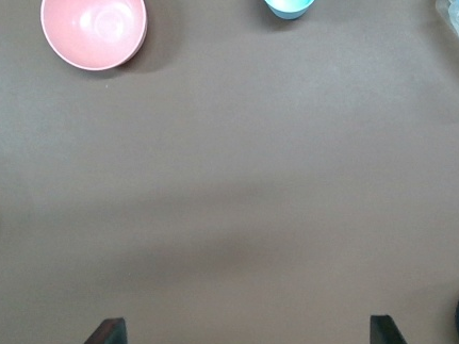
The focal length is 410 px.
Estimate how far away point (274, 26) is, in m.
0.57
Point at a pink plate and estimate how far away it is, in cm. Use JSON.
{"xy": [94, 15], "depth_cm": 56.3}
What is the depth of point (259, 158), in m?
0.59
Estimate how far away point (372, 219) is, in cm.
59.8
